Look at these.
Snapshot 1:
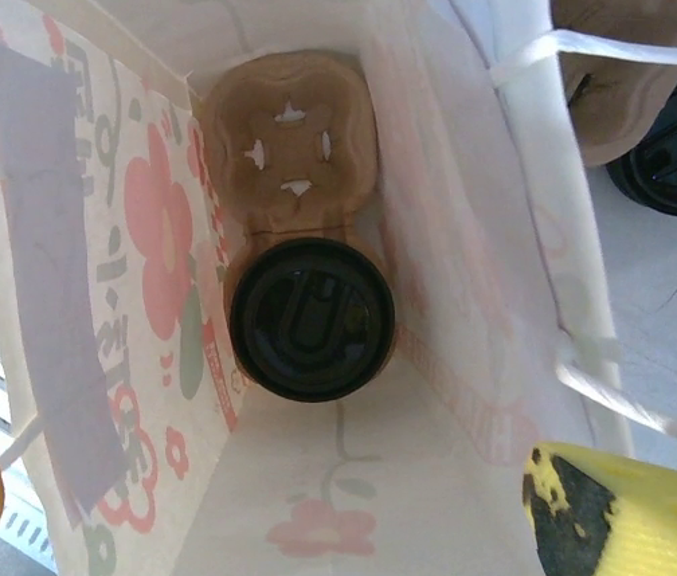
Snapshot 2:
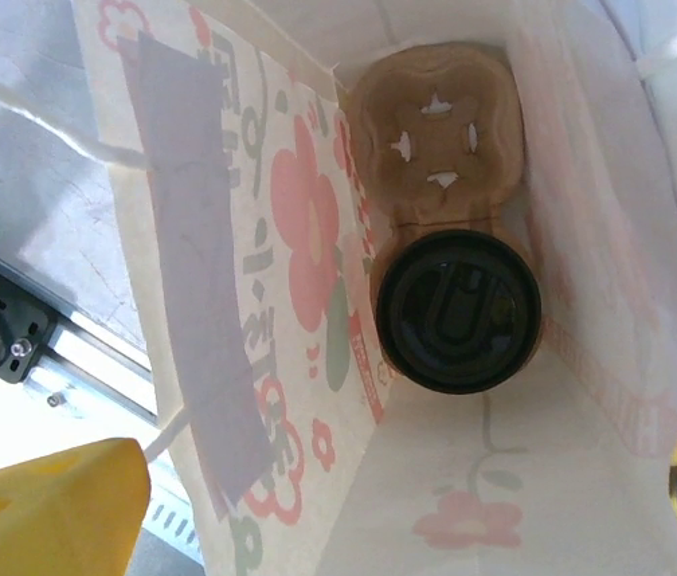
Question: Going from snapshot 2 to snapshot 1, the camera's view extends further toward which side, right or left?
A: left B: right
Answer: B

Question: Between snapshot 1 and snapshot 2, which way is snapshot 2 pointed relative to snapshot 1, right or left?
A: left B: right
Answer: A

